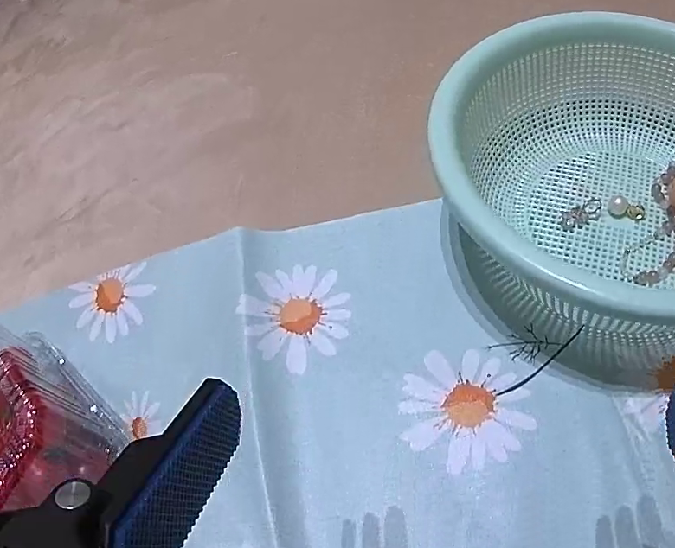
Find the daisy cloth. Give the pixel, then the depth in cm.
Answer:
(365, 449), 23.2 centimetres
Tell me the distance from the viewpoint to the point at (229, 309). (Unit: cm)
Answer:
approx. 28.1 centimetres
What depth would a depth sensor at the camera report for the pearl earring, in cm?
Answer:
approx. 27.0 centimetres
Estimate the real-world distance between the point at (3, 110) and the point at (499, 251). (Unit: cm)
Answer:
approx. 65.5 centimetres
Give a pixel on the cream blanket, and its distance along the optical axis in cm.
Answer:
not in the image
